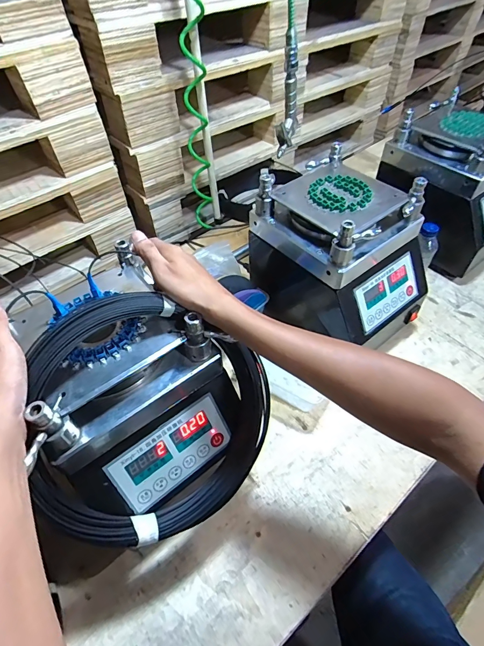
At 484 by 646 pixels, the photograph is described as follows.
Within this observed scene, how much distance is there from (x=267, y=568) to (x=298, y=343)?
351 mm

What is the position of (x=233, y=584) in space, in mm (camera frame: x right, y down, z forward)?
(-11, 357, 480)

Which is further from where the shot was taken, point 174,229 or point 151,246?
point 174,229

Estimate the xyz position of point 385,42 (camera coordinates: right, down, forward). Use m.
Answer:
(0.471, -0.916, 1.152)

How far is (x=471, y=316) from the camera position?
775mm

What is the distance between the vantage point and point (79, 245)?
104.7 centimetres

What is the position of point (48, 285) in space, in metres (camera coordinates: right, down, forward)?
(-0.506, -0.099, 0.918)

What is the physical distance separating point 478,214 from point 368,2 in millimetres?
869

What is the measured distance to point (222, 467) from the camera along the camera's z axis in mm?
470

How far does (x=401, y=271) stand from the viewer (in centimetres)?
63.5

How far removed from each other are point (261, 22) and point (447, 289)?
799mm

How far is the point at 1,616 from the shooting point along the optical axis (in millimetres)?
224

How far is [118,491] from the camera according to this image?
0.416m

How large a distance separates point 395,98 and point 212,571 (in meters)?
1.595

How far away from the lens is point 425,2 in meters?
1.139

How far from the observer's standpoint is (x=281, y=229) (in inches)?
23.88

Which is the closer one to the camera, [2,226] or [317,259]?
[317,259]

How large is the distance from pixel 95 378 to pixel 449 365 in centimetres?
64.8

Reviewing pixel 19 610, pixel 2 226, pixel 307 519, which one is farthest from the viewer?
pixel 2 226

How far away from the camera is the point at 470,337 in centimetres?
73.8

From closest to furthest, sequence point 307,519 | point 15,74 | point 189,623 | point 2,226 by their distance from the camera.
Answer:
point 189,623
point 307,519
point 15,74
point 2,226

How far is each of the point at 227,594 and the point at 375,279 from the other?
1.713 ft

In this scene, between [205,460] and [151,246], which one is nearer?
[151,246]
